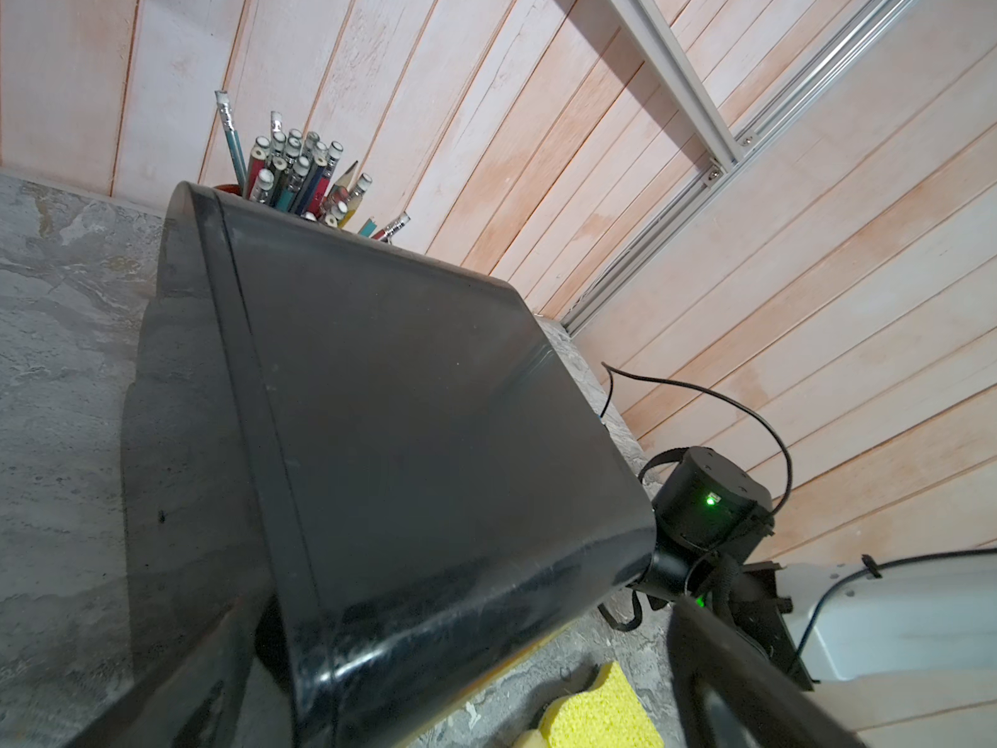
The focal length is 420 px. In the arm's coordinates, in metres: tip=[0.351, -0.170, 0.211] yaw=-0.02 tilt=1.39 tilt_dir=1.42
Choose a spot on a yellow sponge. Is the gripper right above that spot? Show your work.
Yellow sponge: at (601, 718)
Where the gripper would land: (443, 629)
Gap right in the picture ≈ 0.248 m
Gap up in the picture ≈ 0.050 m (measured parallel to the ground, though from here the point appears below the landing spot)
Picture right, in the arm's axes = (cos(yaw), sin(yaw)) = (cos(-0.02), sin(-0.02)) = (1.000, -0.020)
Picture up, in the arm's axes = (-sin(yaw), cos(yaw)) = (0.020, 1.000)
Move = gap right × picture right + gap up × picture up = 0.248 × (1.000, -0.020) + 0.050 × (0.020, 1.000) = (0.249, 0.045) m
Goal = tip + move = (0.351, -0.170) + (0.249, 0.045) = (0.600, -0.125) m
Length of the move = √(0.249² + 0.045²) = 0.253 m
Lined up (within 0.02 m)? 0.253 ≥ 0.02, so no
